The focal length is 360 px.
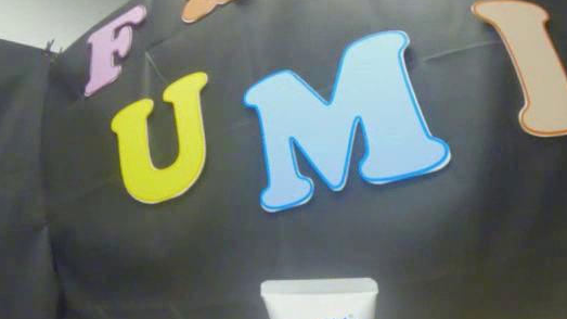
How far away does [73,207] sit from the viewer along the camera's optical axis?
94.2 cm

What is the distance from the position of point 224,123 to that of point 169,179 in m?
0.20

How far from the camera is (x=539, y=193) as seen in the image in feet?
1.46

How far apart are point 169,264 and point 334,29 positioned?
0.68 m

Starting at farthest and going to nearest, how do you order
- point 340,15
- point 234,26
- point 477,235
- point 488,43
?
1. point 234,26
2. point 340,15
3. point 488,43
4. point 477,235

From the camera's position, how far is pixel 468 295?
45.2cm

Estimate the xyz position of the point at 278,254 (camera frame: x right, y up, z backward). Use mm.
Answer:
(-12, -196, -617)

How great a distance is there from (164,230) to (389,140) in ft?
1.75

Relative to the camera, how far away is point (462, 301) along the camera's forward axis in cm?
45.4

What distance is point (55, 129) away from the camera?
1.12 m

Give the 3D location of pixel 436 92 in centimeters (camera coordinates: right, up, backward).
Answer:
(25.7, 14.4, -55.9)

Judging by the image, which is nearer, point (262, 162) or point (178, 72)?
point (262, 162)

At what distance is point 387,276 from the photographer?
1.694ft

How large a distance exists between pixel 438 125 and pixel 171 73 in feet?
2.26

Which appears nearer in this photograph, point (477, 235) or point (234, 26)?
point (477, 235)

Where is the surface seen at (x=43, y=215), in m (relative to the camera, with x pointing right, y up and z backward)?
(-0.831, -0.149, -0.979)

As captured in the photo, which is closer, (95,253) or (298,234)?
(298,234)

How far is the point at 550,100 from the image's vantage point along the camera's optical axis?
0.46m

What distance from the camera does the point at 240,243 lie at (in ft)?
2.16

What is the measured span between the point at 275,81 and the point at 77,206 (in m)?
0.72

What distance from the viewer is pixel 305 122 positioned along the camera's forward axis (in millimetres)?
660

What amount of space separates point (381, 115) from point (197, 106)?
1.424 feet

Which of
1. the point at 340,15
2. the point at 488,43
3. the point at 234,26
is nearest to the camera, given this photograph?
the point at 488,43
